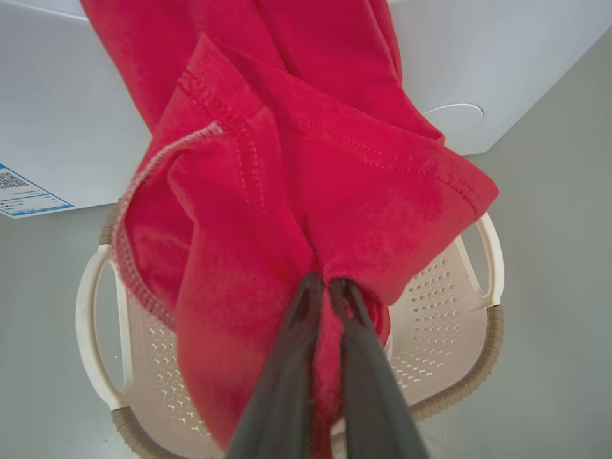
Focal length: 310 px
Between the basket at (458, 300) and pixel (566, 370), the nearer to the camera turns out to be the basket at (458, 300).
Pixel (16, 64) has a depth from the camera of 188 mm.
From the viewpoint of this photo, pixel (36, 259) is 371 mm away.
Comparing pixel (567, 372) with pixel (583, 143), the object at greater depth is pixel (583, 143).
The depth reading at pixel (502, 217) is 399 mm.
